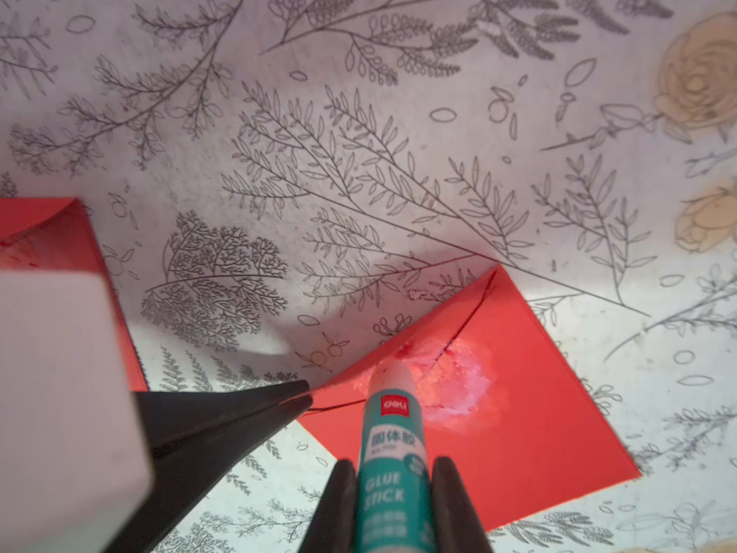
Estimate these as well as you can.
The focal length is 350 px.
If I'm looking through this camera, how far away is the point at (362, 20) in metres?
Approximately 0.102 m.

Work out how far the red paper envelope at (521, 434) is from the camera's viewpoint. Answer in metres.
Approximately 0.150 m.

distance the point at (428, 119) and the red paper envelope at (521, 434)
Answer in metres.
Approximately 0.127 m.

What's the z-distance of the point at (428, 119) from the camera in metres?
Approximately 0.110 m.

